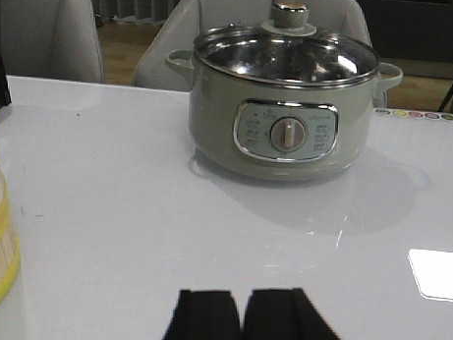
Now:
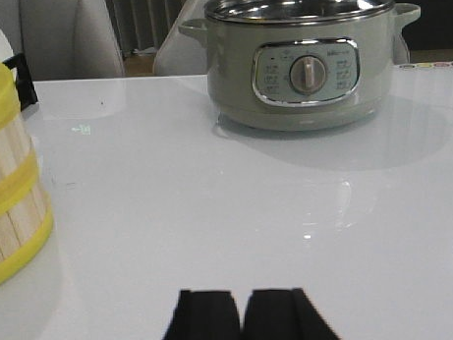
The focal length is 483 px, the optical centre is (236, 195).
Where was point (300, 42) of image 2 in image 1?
[283, 103]
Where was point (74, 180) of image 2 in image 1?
[44, 210]
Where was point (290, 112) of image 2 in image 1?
[266, 165]
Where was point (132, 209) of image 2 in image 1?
[101, 256]
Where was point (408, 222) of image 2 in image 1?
[364, 303]
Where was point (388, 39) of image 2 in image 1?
[369, 104]
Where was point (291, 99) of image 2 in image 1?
[269, 154]
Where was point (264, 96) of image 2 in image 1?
[244, 148]
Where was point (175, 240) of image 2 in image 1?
[141, 299]
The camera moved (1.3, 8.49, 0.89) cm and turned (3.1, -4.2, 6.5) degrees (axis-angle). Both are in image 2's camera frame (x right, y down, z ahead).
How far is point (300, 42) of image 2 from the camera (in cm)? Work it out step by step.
In image 1: (283, 103)
Lens distortion: small
With the camera's turn undone = (283, 103) rotated by (-3.1, 4.2, -6.5) degrees = (309, 122)
Disparity in y = 122 − 42 = 80 px
Pixels from centre = 122 − 195 = -73 px
Depth = (focal length × move down − pixels from centre × move ahead) ÷ disparity = (483 × 8.49 − (-73) × 0.89) ÷ 80 = (4100.67 − (-64.97)) ÷ 80 = 4165.64 ÷ 80 = 52.1 cm
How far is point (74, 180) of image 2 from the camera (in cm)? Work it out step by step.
In image 1: (44, 210)
Lens distortion: small
With the camera's turn undone = (44, 210) rotated by (-3.1, 4.2, -6.5) degrees = (87, 255)
Disparity in y = 255 − 180 = 75 px
Pixels from centre = 255 − 195 = 60 px
Depth = (focal length × move down − pixels from centre × move ahead) ÷ disparity = (483 × 8.49 − 60 × 0.89) ÷ 75 = (4100.67 − 53.4) ÷ 75 = 4047.27 ÷ 75 = 54.0 cm
